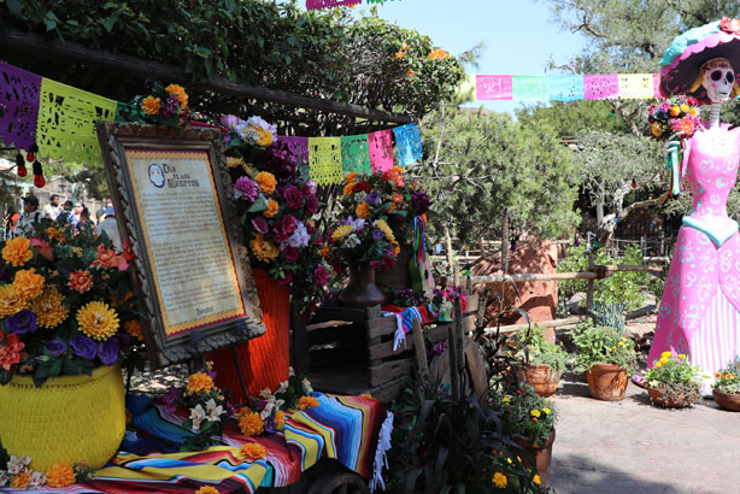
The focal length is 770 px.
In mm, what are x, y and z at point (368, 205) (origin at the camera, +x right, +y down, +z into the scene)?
(-9, -206, 3876)

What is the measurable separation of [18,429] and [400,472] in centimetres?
160

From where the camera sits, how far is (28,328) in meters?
2.30

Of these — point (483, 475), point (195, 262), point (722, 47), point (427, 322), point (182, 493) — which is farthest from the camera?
point (722, 47)

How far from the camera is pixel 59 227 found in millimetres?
2581

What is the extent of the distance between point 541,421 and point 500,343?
564mm

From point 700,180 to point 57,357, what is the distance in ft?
20.1

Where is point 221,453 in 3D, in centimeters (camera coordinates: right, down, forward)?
(-52, 72, 267)

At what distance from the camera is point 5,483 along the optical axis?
7.78 ft

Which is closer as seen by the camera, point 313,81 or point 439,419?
point 439,419

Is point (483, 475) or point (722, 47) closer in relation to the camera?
point (483, 475)

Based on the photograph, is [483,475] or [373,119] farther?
[373,119]

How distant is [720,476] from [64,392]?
419 centimetres

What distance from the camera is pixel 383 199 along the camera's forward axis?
3931mm

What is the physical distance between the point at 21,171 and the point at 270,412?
215cm

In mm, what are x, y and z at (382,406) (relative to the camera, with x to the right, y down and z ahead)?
(58, 731, 3516)

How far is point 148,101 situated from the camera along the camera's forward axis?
9.40 feet

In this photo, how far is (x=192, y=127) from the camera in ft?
9.93

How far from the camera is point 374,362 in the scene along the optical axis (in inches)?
140

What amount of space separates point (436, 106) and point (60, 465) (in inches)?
204

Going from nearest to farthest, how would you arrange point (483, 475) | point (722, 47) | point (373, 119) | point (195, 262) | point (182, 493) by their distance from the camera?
point (182, 493), point (195, 262), point (483, 475), point (373, 119), point (722, 47)

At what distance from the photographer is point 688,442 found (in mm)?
5648

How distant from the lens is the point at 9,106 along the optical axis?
2.84 m
